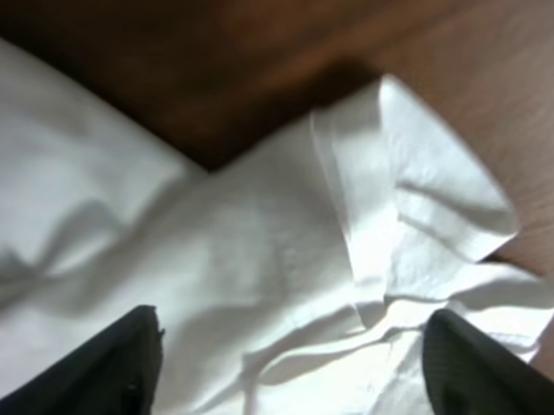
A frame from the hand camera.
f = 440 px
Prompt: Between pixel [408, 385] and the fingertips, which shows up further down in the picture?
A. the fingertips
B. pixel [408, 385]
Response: B.

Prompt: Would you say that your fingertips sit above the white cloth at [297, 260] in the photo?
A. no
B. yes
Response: A.

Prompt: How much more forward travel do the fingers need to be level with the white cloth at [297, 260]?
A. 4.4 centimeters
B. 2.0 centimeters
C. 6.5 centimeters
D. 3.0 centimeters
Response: A.

